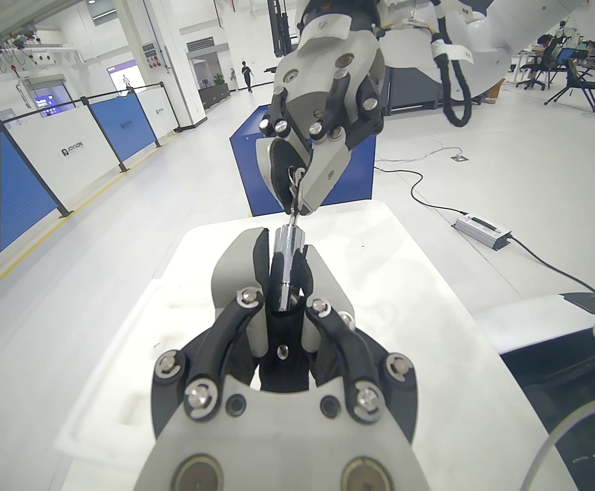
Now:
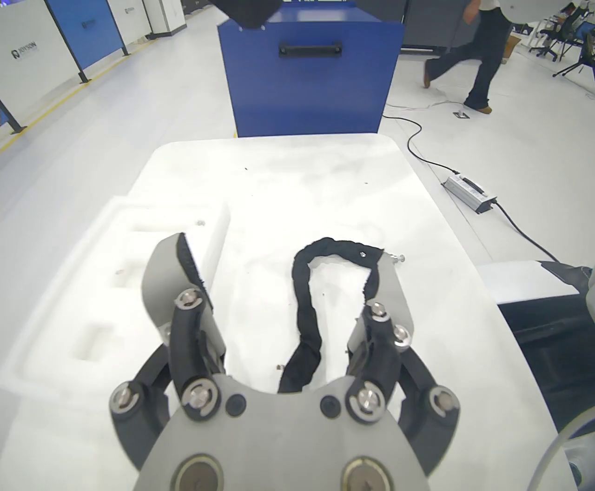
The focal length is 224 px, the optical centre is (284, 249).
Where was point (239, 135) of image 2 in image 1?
[253, 214]
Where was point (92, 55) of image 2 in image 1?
[130, 149]
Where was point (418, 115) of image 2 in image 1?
[417, 165]
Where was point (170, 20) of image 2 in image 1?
[193, 115]
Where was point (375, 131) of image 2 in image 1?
[369, 197]
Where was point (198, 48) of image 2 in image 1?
[217, 136]
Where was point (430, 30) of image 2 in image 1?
[415, 90]
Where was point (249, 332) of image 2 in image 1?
hidden
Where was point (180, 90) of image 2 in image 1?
[203, 172]
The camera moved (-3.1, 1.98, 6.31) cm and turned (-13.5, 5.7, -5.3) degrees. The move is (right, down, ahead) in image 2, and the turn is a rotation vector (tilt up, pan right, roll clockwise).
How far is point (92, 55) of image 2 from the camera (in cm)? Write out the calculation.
In image 1: (130, 149)
Lens distortion: too large to triangulate
Estimated depth ≈ 302.0 cm
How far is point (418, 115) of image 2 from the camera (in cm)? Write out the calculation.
In image 1: (417, 165)
Lens distortion: small
With the camera's turn undone = (417, 165) rotated by (13.5, -5.7, 5.3) degrees = (412, 118)
Disparity in x = 412 − 418 = -6 px, too small to triangulate
Estimated depth ≈ 194.5 cm
